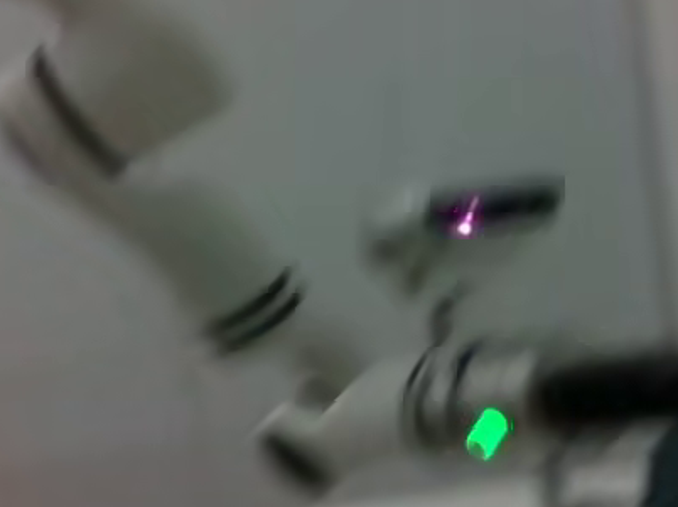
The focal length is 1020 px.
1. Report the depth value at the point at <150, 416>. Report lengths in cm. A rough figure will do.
148
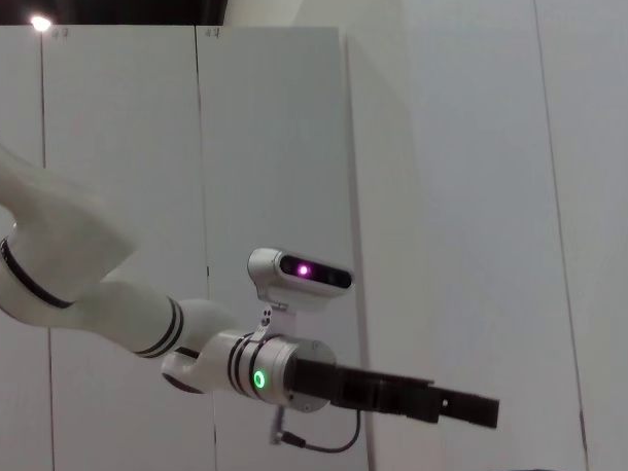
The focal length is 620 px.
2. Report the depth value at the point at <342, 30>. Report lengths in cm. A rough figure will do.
143
